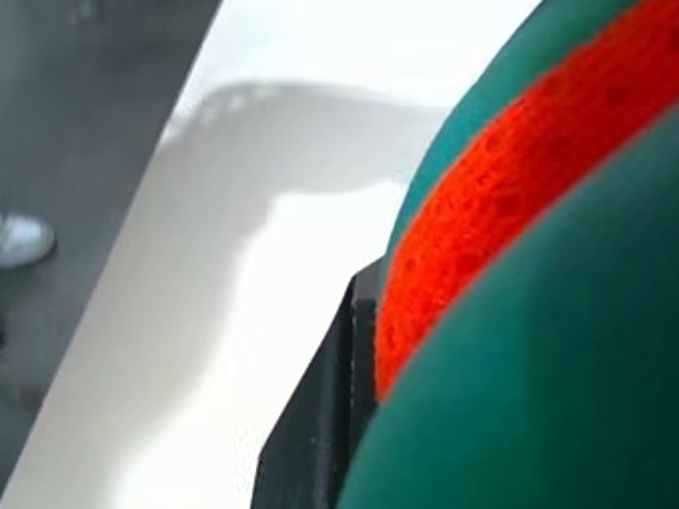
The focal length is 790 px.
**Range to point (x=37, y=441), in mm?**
253 millimeters

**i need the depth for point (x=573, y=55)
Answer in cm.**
6.2 centimeters

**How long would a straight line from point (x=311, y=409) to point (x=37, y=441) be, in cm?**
20.6 centimeters

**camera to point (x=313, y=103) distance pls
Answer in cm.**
39.3 centimeters

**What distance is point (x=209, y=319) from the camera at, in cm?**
28.7 centimeters

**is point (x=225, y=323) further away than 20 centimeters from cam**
Yes

